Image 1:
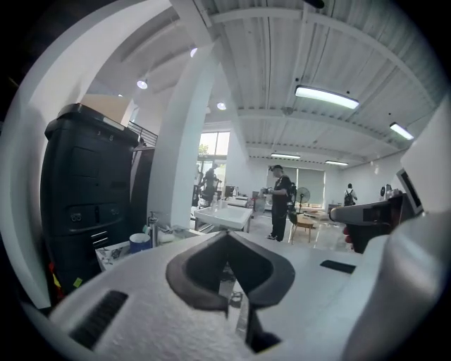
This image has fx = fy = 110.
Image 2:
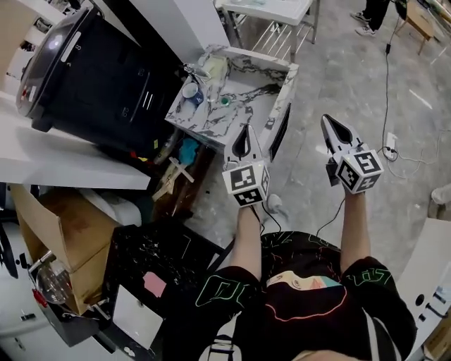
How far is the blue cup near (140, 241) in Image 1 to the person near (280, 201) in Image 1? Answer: about 6.8 ft
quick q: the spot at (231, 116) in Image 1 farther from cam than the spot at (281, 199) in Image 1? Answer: yes
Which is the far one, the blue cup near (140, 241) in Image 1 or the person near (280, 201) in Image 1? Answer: the person
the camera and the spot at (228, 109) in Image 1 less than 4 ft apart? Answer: no
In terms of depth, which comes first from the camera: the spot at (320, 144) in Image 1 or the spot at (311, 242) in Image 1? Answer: the spot at (311, 242) in Image 1
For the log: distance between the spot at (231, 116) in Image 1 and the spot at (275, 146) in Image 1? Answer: about 8.2 ft
